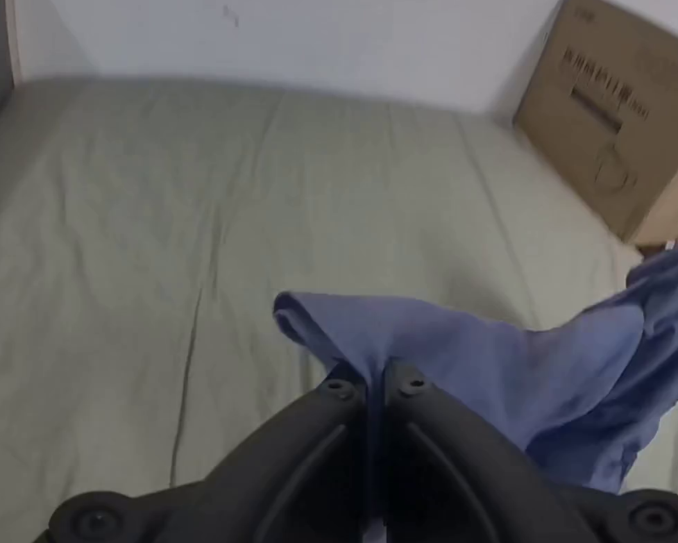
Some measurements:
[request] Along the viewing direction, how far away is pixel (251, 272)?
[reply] 20.8 inches.
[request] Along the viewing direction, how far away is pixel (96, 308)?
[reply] 17.1 inches.
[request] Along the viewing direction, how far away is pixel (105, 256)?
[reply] 19.1 inches.
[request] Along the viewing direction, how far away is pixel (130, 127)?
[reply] 27.2 inches.
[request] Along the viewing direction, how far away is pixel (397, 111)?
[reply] 38.8 inches.
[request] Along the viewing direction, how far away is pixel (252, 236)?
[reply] 22.6 inches.
